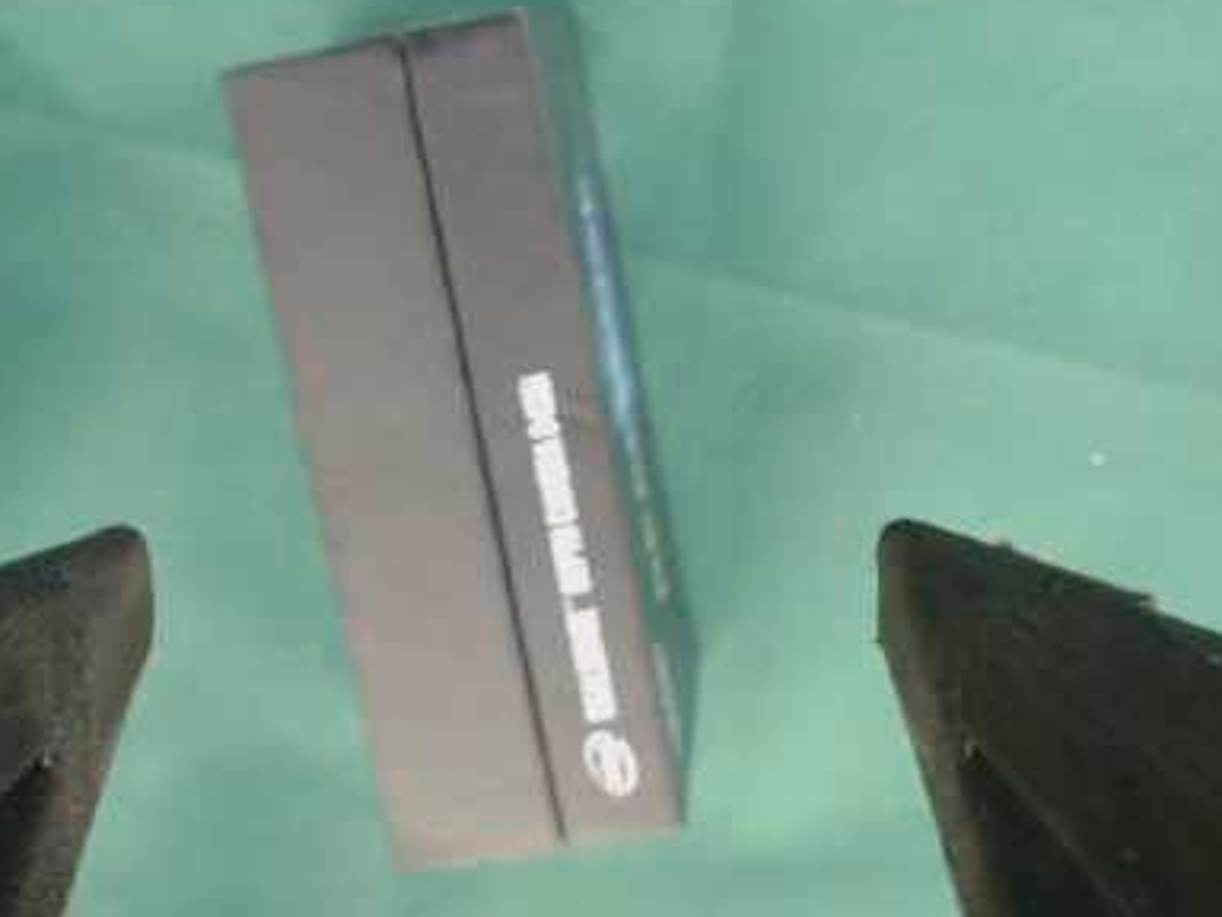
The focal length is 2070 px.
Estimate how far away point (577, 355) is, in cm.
34.0
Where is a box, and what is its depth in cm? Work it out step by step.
Location: (424, 195)
Opposite edges: (393, 35), (555, 843)
Size in pixels = sqrt((555 - 393)^2 + (843 - 35)^2) = 824 px
Real size: about 13.9 cm
Distance from the camera = focal length * real size / size in pixels = 2070 * 13.9 / 824 = 34.9 cm
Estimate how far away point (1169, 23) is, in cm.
40.5
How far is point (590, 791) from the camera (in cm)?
35.5
